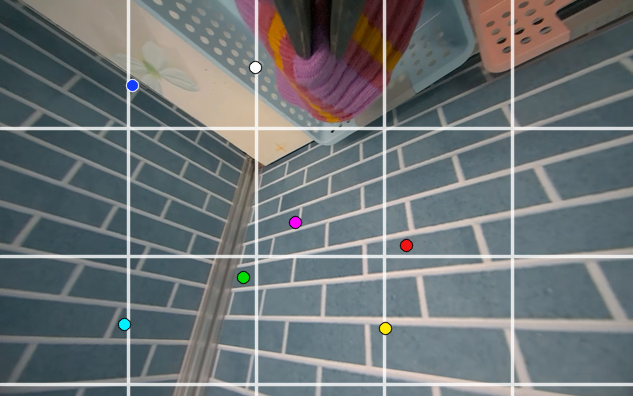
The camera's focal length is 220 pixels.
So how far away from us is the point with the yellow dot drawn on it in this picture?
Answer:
23.2 cm
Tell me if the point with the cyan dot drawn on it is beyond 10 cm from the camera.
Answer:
Yes
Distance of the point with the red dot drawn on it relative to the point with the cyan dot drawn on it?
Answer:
41.0 cm
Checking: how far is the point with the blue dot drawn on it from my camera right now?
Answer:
41.2 cm
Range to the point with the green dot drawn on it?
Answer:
41.3 cm
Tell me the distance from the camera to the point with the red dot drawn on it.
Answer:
25.7 cm
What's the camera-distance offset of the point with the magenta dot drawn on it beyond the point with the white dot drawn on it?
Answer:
11.7 cm
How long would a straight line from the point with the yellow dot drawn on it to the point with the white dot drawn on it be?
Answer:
31.7 cm
